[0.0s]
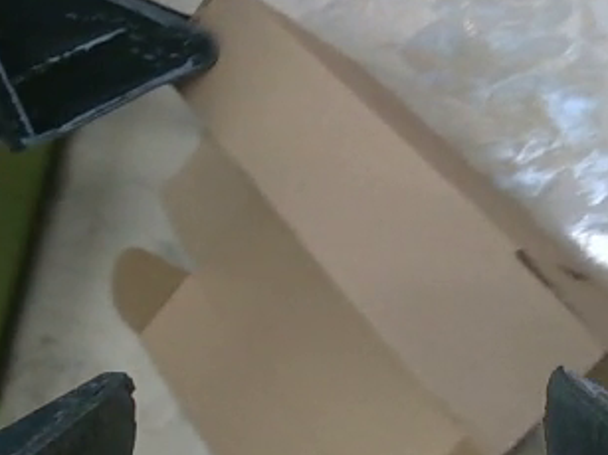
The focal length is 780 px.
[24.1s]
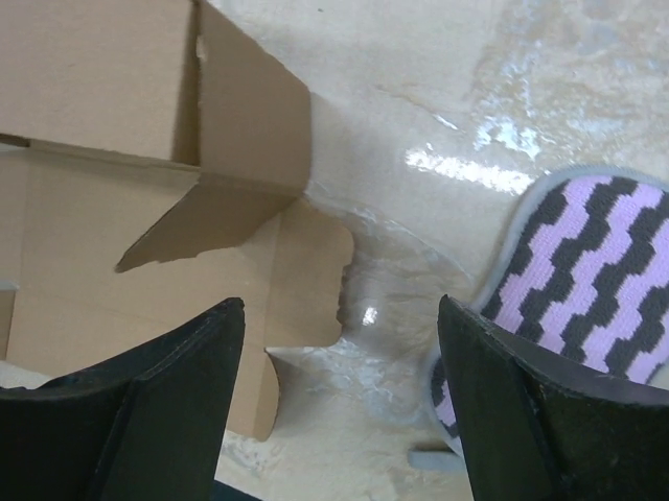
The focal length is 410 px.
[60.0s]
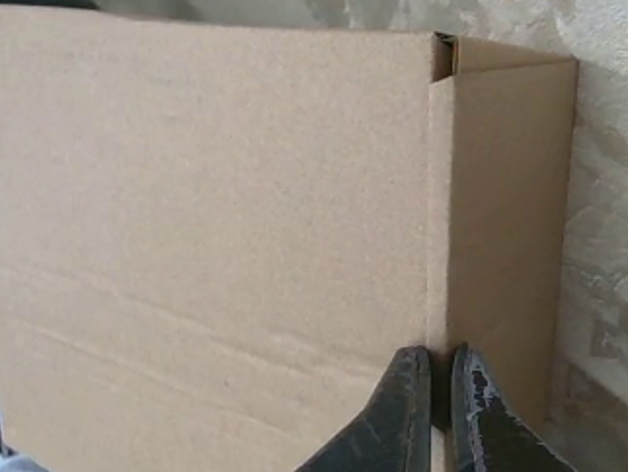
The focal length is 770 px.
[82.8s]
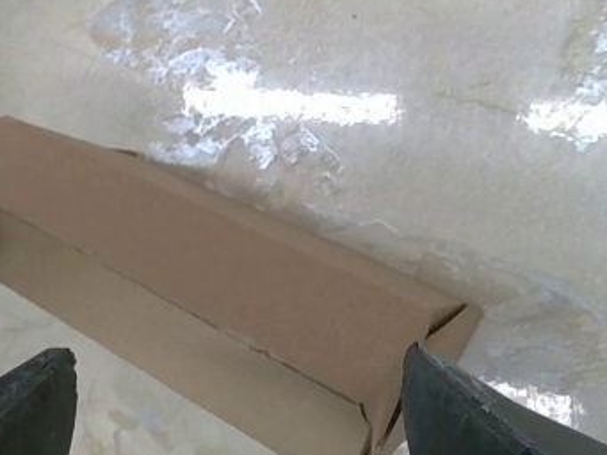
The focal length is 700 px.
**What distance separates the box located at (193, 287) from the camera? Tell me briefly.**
18.7 centimetres.

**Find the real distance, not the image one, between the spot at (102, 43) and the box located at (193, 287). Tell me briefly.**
Roughly 21.2 centimetres.

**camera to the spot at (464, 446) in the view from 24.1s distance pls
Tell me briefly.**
I'd estimate 11.7 centimetres.

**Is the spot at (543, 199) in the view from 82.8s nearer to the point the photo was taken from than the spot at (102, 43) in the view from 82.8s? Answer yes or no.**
Yes.

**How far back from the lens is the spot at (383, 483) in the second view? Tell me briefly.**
Close to 21.8 centimetres.

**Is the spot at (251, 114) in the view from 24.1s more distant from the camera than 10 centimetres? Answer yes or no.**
Yes.

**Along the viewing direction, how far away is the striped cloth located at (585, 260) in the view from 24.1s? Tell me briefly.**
Around 17.0 centimetres.

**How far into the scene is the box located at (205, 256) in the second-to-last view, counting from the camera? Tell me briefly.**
Approximately 18.2 centimetres.

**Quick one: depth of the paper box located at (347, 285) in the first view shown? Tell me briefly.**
The paper box located at (347, 285) in the first view shown sits about 24.9 centimetres away.

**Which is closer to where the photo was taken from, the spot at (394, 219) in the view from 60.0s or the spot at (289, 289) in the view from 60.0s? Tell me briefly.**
Should be the spot at (394, 219) in the view from 60.0s.

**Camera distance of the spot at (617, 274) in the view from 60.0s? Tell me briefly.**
Maybe 15.8 centimetres.

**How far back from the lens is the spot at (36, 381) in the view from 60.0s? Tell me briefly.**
About 25.7 centimetres from the camera.

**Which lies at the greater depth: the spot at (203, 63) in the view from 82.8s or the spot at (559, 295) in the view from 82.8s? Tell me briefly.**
It's the spot at (203, 63) in the view from 82.8s.

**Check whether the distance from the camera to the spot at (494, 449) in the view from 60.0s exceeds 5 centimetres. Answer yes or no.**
Yes.

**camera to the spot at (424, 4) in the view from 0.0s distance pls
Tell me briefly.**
It's 37.0 centimetres away.

